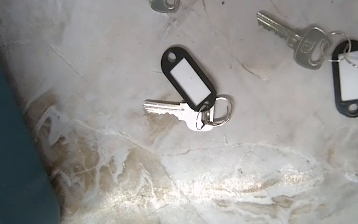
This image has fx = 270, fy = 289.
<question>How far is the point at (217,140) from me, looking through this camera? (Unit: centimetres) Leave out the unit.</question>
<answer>19.9</answer>
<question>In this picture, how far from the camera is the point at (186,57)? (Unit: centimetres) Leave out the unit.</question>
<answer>19.1</answer>
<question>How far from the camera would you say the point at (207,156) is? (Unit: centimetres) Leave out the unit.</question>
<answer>20.4</answer>
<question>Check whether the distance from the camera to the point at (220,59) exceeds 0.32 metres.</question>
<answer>no</answer>
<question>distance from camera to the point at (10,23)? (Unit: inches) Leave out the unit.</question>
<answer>8.7</answer>
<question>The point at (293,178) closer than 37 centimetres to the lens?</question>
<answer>yes</answer>
